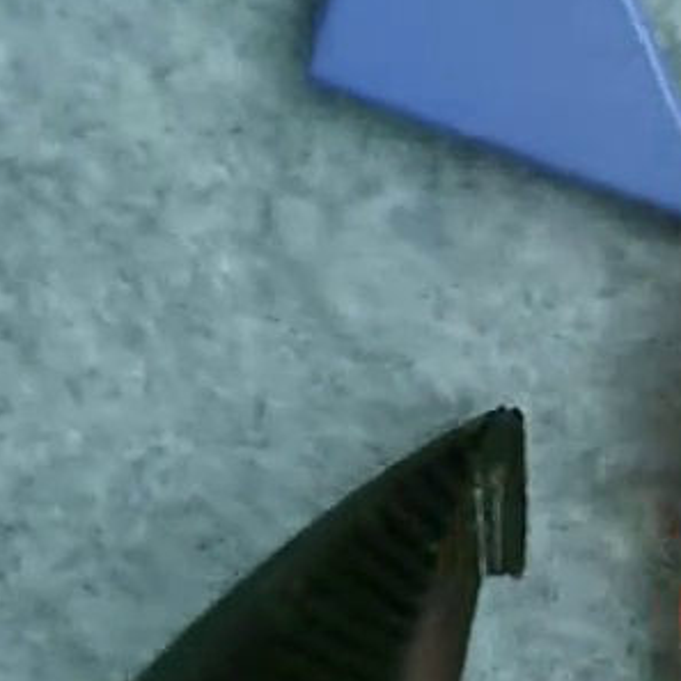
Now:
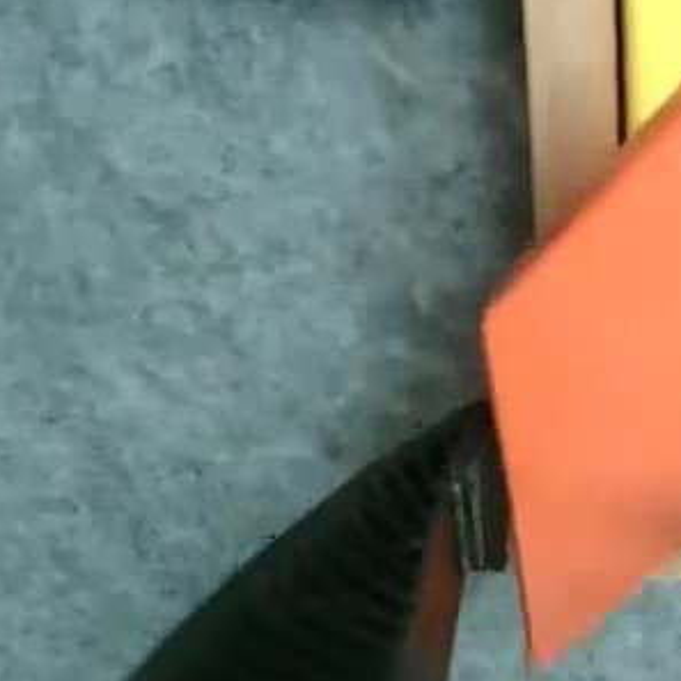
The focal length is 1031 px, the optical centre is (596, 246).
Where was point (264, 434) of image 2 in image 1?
hidden
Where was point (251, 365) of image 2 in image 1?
hidden
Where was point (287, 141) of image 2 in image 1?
[502, 297]
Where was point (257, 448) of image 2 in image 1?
hidden
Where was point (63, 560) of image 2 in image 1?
out of view
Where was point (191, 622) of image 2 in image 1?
on the gripper
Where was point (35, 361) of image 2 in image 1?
[192, 484]
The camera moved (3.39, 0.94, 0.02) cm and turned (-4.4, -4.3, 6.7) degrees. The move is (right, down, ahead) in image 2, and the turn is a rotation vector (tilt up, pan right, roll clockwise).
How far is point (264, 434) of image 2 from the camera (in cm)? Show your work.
Same point in image 1: hidden, so can't triangulate
Depth ≈ 13.2 cm
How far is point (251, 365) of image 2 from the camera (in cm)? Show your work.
Same point in image 1: hidden, so can't triangulate
Depth ≈ 12.9 cm
